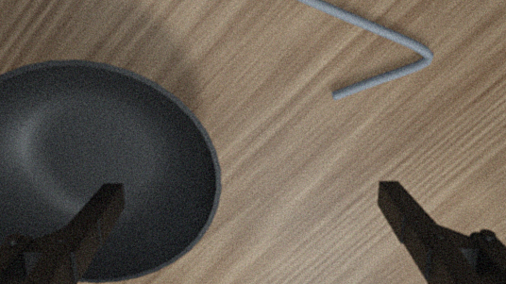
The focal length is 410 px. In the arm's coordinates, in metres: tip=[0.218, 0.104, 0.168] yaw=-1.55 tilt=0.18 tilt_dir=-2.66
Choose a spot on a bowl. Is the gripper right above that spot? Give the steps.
Bowl: pixel (76, 146)
Spot straight below the gripper: (239, 111)
Gap right in the picture ≈ -0.098 m
Gap up in the picture ≈ -0.017 m
Picture right, in the arm's axes = (cos(yaw), sin(yaw)) = (cos(-1.55), sin(-1.55)) = (0.021, -1.000)
Picture up, in the arm's axes = (-sin(yaw), cos(yaw)) = (1.000, 0.021)
Move = gap right × picture right + gap up × picture up = -0.098 × (0.021, -1.000) + (-0.017) × (1.000, 0.021) = (-0.019, 0.098) m
New position = tip + move = (0.218, 0.104) + (-0.019, 0.098) = (0.199, 0.202) m
Length of the move = √((-0.019)² + 0.098²) = 0.100 m
Lined up (within 0.02 m)? 0.100 ≥ 0.02, so no
